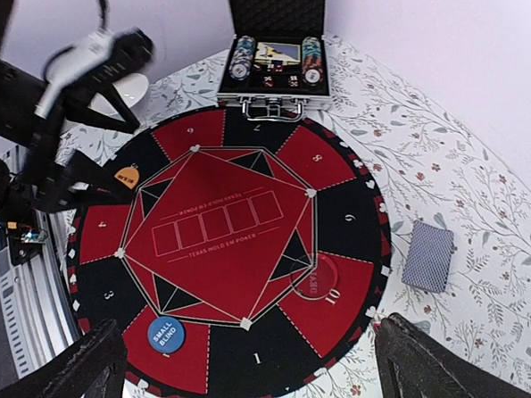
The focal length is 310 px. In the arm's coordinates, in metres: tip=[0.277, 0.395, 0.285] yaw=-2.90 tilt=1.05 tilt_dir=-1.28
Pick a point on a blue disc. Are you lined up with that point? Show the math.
Blue disc: at (167, 335)
Spot straight below the gripper: (272, 357)
Error right in the image ≈ -0.128 m
Error up in the image ≈ 0.026 m
Image right, in the arm's axes = (cos(yaw), sin(yaw)) = (cos(-2.90), sin(-2.90)) = (-0.971, -0.239)
Image up, in the arm's axes = (-sin(yaw), cos(yaw)) = (0.239, -0.971)
Move = error right × image right + error up × image up = -0.128 × (-0.971, -0.239) + 0.026 × (0.239, -0.971) = (0.131, 0.005) m
Target = tip + move = (0.277, 0.395) + (0.131, 0.005) = (0.408, 0.400) m
Length of the move = √(0.131² + 0.005²) = 0.131 m
Lined up (within 0.02 m)? 0.131 ≥ 0.02, so no
